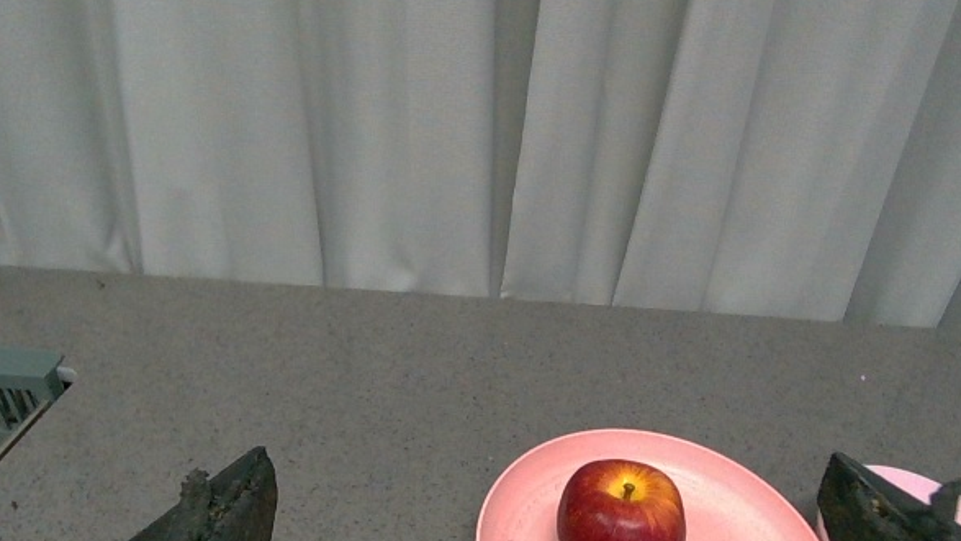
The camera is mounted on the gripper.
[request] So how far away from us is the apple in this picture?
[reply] Approximately 0.374 m.
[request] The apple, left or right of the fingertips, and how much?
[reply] Right 0.069 m.
